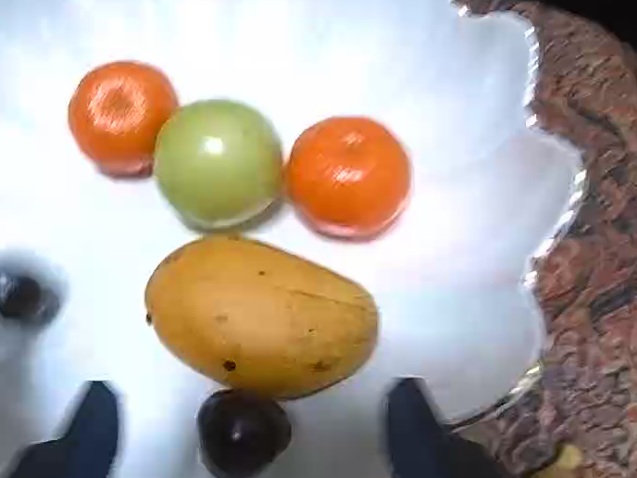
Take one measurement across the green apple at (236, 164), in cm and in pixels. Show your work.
Physical span ≈ 4.6 cm
Edge pixels: (154, 164), (281, 164)
Span in pixels = 281 - 154 = 127 px
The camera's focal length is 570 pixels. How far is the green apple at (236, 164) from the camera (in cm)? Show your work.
Depth = focal length · physical span / span in pixels = 570 · 4.6 / 127 = 20.6 cm
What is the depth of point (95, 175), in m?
0.25
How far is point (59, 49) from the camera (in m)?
0.26
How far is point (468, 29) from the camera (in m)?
0.20
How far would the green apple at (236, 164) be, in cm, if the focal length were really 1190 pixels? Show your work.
Depth = focal length · physical span / span in pixels = 1190 · 4.6 / 127 = 43.1 cm
